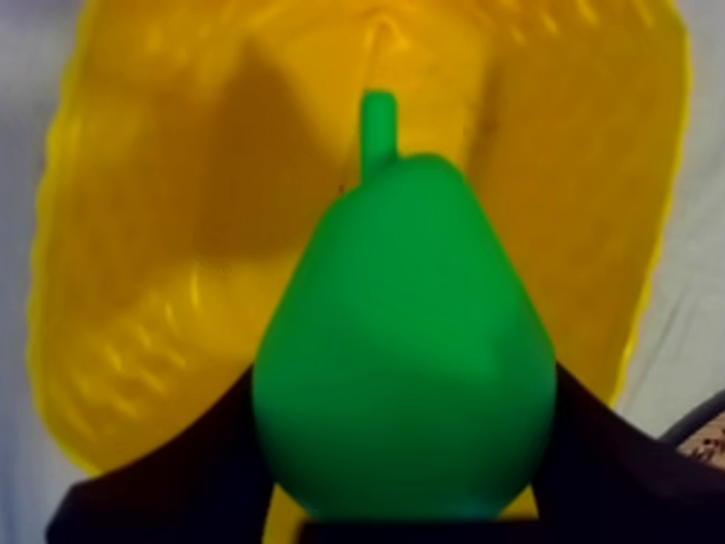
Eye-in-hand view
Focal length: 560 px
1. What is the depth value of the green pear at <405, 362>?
Somewhere near 10.0 cm.
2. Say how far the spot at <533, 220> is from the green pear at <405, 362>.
14.5 cm or so.
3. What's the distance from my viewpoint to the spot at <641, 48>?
The camera is 16.8 cm from the spot at <641, 48>.
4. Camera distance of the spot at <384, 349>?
About 10.1 cm from the camera.
